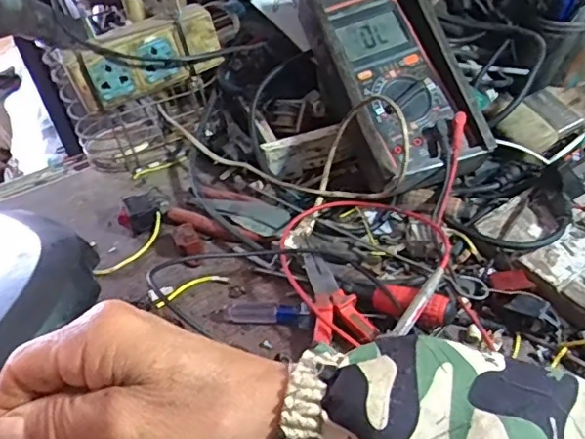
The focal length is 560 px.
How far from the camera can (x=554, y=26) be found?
62.9 centimetres

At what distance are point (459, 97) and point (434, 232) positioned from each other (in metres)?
0.14

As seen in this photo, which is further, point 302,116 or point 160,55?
point 302,116

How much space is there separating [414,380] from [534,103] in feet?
1.50

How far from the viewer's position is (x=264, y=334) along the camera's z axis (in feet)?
1.43

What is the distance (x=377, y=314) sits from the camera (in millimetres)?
430

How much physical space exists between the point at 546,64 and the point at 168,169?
44.4cm

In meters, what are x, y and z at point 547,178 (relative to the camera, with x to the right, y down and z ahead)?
(0.222, -0.036, 0.482)

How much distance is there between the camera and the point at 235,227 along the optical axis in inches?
19.81

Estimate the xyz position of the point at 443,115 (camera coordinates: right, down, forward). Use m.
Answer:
(0.137, -0.093, 0.506)

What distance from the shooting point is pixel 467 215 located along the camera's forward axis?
19.92 inches

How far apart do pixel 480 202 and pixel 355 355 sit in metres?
0.33

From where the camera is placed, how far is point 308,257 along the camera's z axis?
0.45 metres

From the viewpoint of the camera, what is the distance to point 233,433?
226 mm

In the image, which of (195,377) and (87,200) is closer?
(195,377)

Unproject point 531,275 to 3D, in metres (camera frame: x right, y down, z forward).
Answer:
(0.185, 0.043, 0.426)

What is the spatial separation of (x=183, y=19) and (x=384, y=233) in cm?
26.6

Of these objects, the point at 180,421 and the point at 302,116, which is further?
the point at 302,116

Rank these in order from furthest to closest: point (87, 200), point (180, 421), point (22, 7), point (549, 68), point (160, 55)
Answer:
point (549, 68) → point (87, 200) → point (160, 55) → point (22, 7) → point (180, 421)

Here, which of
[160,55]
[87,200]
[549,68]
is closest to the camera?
[160,55]

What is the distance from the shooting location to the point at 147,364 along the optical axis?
0.23m

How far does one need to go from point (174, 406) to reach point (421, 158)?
32.9 centimetres

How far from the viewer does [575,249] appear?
444 millimetres
